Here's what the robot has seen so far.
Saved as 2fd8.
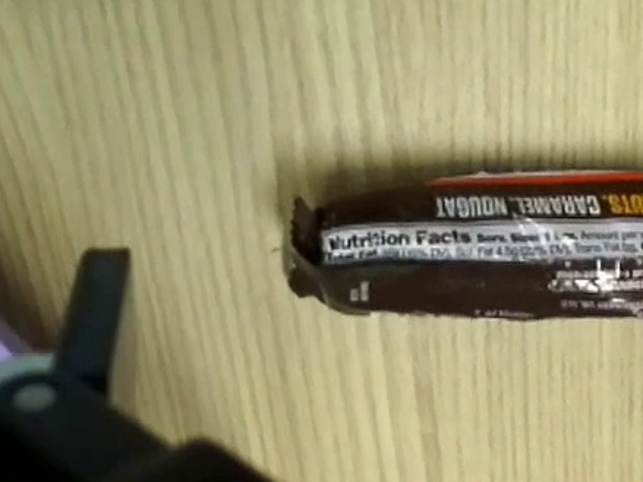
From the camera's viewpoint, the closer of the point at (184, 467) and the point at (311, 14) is the point at (184, 467).
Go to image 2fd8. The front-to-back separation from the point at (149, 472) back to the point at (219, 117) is 6.6 inches.
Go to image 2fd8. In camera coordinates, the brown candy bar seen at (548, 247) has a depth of 10.0 inches.
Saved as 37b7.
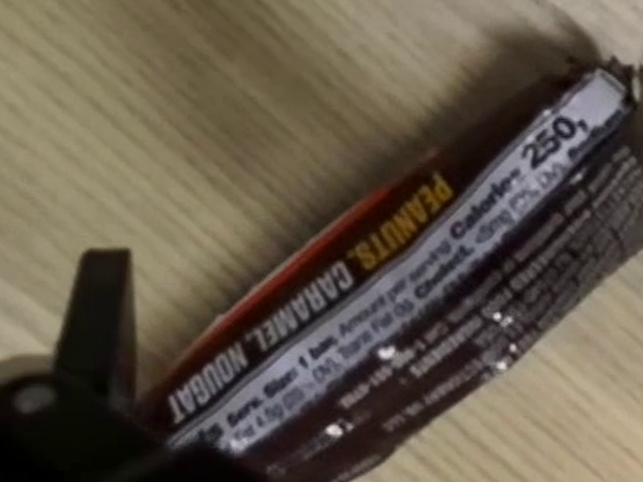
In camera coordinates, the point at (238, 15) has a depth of 6.9 inches.
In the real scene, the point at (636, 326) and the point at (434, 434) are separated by 1.7 inches, point to point.
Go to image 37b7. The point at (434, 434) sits 8.2 inches from the camera.
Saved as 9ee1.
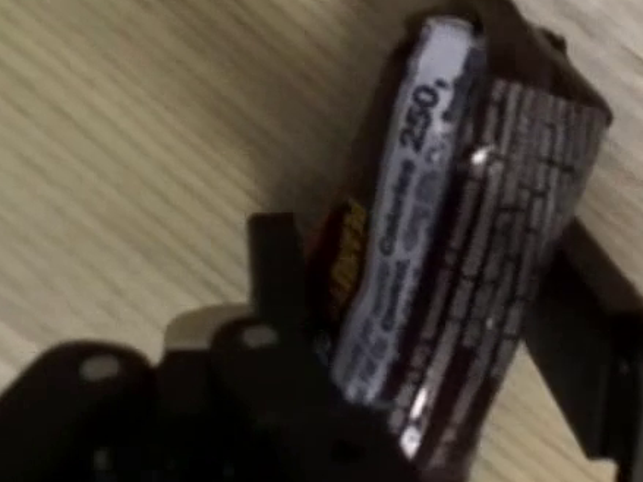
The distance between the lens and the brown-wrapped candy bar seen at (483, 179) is 5.4 inches.
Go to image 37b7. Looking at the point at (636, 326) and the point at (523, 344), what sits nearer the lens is the point at (523, 344).
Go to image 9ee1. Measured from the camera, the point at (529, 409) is 7.5 inches away.
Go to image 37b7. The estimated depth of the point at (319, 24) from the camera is 7.0 inches.
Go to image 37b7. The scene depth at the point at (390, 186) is 7.0 inches.
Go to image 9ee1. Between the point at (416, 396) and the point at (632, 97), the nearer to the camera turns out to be the point at (416, 396).
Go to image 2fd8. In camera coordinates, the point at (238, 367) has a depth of 11.5 inches.
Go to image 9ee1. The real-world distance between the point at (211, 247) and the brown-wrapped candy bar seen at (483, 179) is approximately 2.2 inches.
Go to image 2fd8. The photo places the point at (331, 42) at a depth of 10.0 inches.
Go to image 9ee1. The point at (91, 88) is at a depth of 6.5 inches.
